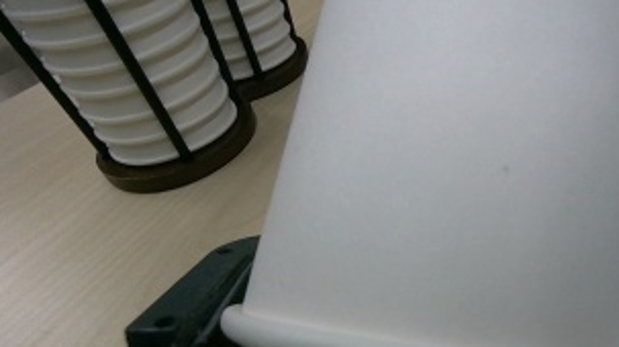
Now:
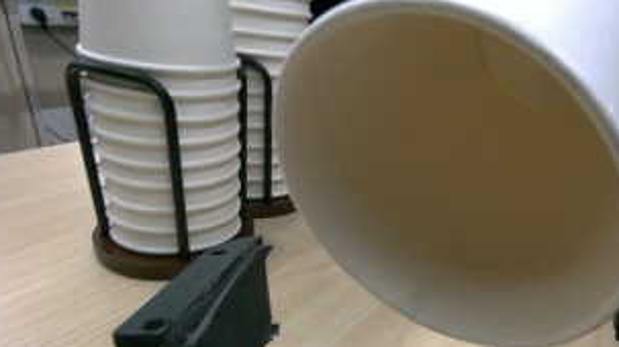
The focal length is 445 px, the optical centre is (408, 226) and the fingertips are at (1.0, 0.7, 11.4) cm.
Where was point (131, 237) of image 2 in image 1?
[128, 152]
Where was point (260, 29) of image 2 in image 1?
out of view
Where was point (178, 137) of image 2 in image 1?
[118, 25]
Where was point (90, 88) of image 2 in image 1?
out of view
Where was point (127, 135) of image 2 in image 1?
[64, 39]
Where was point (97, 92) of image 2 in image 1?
out of view
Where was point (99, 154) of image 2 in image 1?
[52, 71]
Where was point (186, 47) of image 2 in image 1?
out of view
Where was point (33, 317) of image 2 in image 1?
[69, 252]
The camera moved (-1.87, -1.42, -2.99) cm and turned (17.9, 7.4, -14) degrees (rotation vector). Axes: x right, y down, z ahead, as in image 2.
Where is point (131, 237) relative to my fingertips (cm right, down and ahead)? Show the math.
Match in image 1: (128, 152)
Lens distortion: small
Corrected for the turn = (128, 152) rotated by (-17.9, -7.4, 14) degrees = (62, 213)
Parallax in x = 62 - 131 = -69 px
Pixels from centre = 62 - 408 = -346 px
Depth = (focal length · move right - pixels from centre · move ahead) / parallax = (445 · (-1.87) - (-346) · (-2.99)) / (-69) = (-832.15 - 1034.54) / (-69) = -1866.69 / (-69) = 27.1 cm
Right of the camera = (x - centre x) · depth / focal length = (131 - 408) · 27.1 / 445 = -16.9 cm
Down from the camera = (y - centre y) · depth / focal length = (237 - 226) · 27.1 / 445 = 0.7 cm
Offset = (right, down, depth) - fingertips = (-16.9, 0.7, 27.1) - (1.0, 0.7, 11.4) = (-17.9, 0.0, 15.7) cm
Between the fingers? no
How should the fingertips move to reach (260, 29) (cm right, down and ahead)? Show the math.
Match in image 1: out of view, so can't triangulate
Depth ≈ 29.8 cm
Right of the camera = (x - centre x) · depth / focal length = (260 - 408) · 29.8 / 445 = -9.9 cm
Down from the camera = (y - centre y) · depth / focal length = (29 - 226) · 29.8 / 445 = -13.2 cm
Offset = (right, down, depth) - fingertips = (-9.9, -13.2, 29.8) - (1.0, 0.7, 11.4) = (-10.9, -13.9, 18.4) cm
Between the fingers? no
